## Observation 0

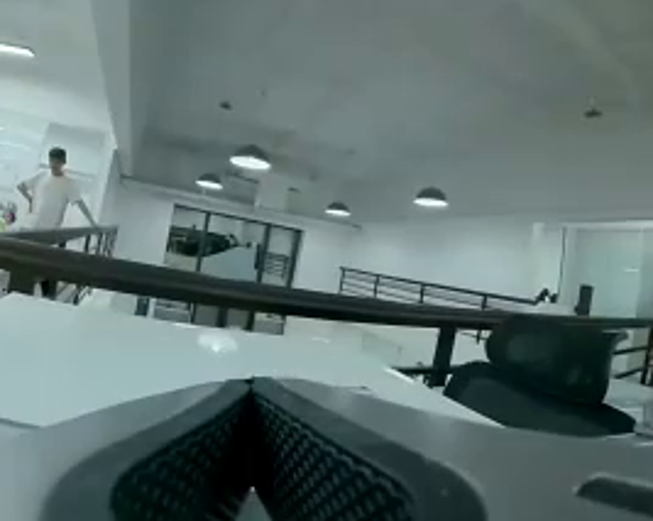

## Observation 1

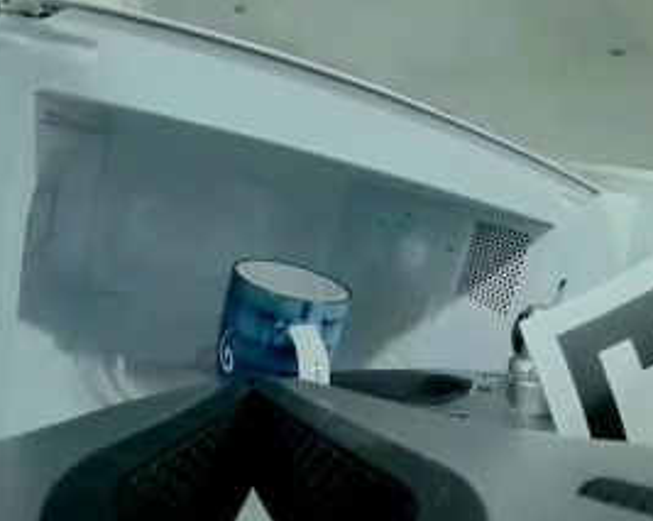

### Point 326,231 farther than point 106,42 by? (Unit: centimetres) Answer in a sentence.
That's about 37 centimeters.

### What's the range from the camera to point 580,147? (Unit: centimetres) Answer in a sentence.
It's 567 centimeters away.

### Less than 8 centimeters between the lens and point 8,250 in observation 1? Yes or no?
no

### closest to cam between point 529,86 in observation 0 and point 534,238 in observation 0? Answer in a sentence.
Point 529,86 in observation 0 is nearer the lens.

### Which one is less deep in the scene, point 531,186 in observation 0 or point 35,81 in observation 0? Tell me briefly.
Should be point 35,81 in observation 0.

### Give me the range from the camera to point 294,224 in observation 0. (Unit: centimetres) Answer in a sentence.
That's 690 centimeters.

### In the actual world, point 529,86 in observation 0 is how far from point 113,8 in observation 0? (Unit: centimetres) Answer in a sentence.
I get 448 centimeters.

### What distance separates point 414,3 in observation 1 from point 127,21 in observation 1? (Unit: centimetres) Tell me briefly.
Somewhere around 499 centimeters.

